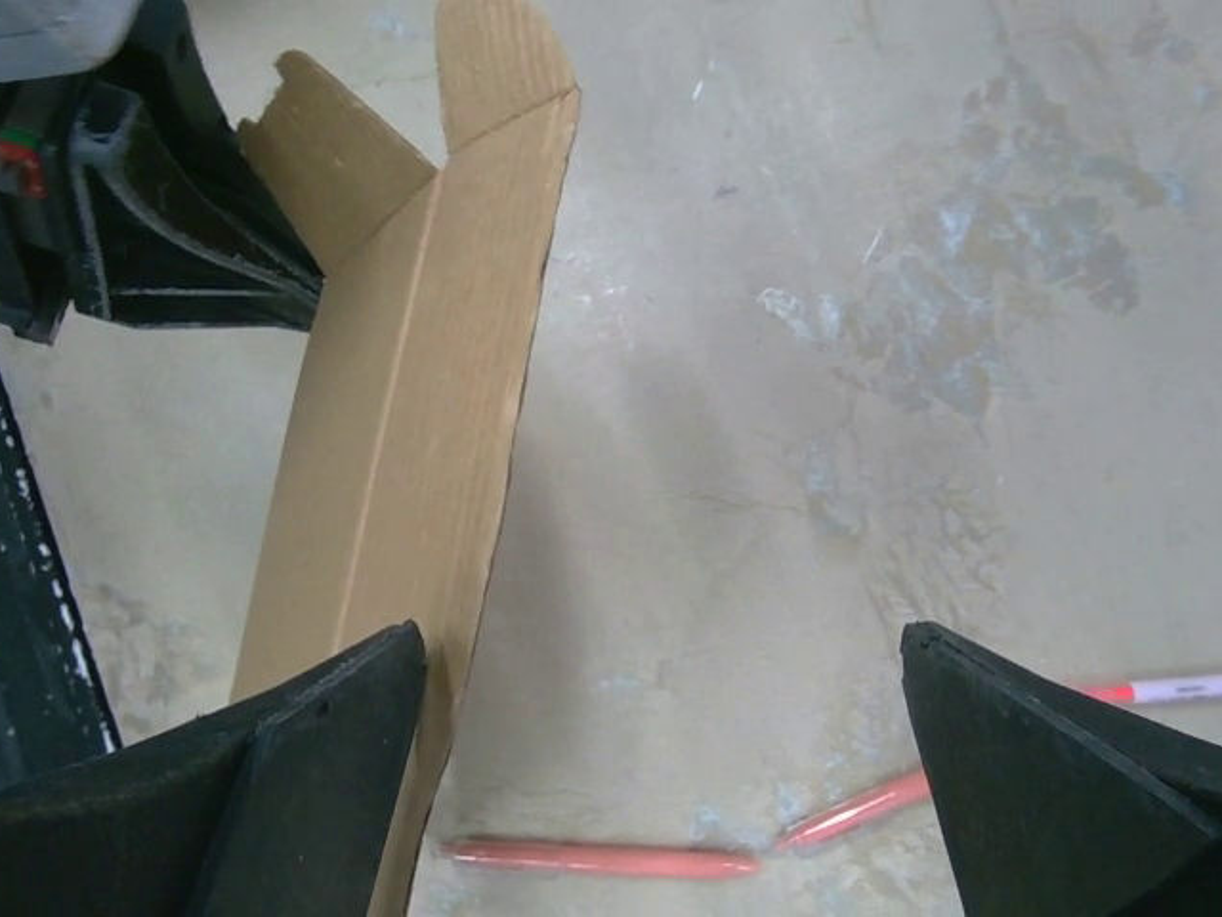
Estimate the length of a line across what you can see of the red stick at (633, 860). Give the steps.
Real size ≈ 14.3 cm
Edge pixels: (445, 851), (758, 867)
Apparent size = √((758 − 445)² + (867 − 851)²) = 313 px
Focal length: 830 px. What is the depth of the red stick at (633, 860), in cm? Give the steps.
Depth = focal length × real size ÷ apparent size = 830 × 14.3 ÷ 313 = 37.9 cm
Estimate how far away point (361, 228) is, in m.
0.25
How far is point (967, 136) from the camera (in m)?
0.39
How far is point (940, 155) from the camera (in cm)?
39.1
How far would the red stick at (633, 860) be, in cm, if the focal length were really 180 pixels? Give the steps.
Depth = focal length × real size ÷ apparent size = 180 × 14.3 ÷ 313 = 8.2 cm
